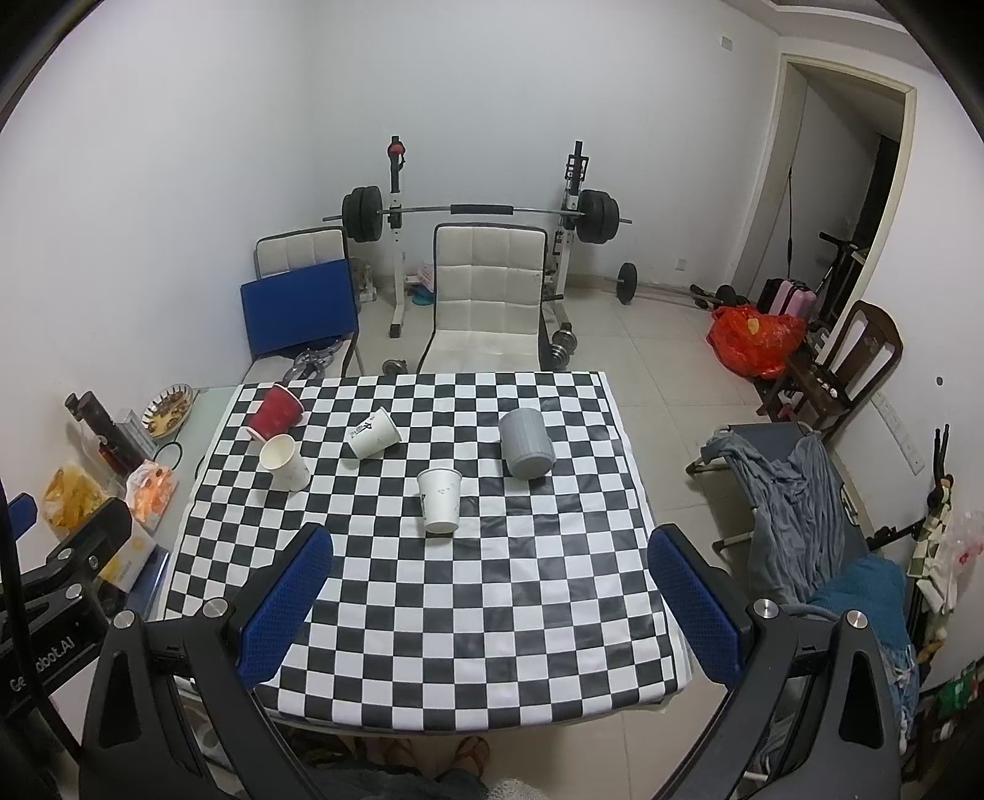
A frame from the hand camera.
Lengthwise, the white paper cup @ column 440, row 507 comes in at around 108 mm.
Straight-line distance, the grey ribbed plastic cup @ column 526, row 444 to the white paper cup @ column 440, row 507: 177 mm.
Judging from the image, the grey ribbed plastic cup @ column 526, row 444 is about 125 mm long.
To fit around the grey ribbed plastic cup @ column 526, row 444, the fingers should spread 83 mm.
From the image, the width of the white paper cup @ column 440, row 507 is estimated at 62 mm.
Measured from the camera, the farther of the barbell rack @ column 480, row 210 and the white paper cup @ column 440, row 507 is the barbell rack.
